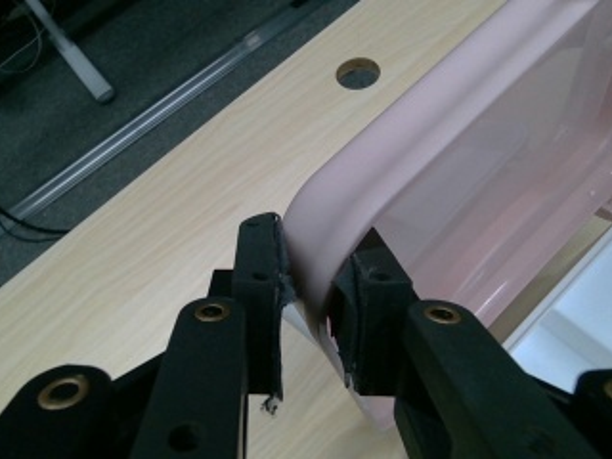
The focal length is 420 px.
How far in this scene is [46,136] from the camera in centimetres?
139.7

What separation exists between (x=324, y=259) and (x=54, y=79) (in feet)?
6.023

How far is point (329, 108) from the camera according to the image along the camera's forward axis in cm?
46.6

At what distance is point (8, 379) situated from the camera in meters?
0.369

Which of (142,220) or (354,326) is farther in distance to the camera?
(142,220)

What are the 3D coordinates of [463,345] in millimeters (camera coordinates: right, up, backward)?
(24, -18, -65)

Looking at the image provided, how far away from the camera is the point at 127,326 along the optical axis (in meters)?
0.378

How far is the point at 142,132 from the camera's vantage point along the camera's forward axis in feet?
4.423

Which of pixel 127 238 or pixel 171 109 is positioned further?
pixel 171 109

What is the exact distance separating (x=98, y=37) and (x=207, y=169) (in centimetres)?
154.5

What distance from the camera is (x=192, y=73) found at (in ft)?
4.743

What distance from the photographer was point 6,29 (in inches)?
67.35

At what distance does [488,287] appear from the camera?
0.779 feet

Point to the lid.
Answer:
(479,182)

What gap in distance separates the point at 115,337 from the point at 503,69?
38.1cm

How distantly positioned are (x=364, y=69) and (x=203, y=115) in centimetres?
96.8

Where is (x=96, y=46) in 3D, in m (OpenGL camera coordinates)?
(-0.834, 0.729, -1.579)

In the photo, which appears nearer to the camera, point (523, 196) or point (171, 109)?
point (523, 196)
